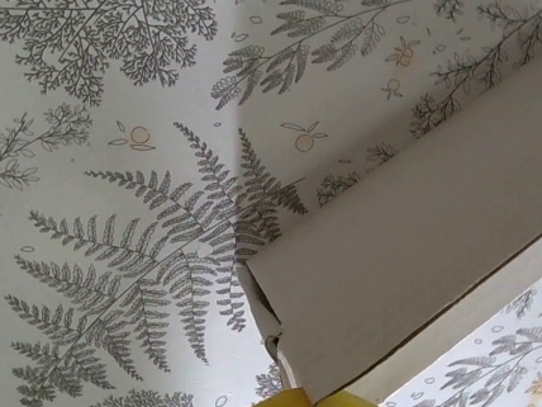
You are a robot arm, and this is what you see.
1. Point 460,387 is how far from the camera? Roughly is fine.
The depth is 26 centimeters.
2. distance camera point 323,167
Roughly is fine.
About 24 centimeters from the camera.
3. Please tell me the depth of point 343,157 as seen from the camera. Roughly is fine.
24 centimeters from the camera.
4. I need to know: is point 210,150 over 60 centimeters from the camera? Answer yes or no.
no
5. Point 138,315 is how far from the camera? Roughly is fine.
Estimated at 23 centimeters.
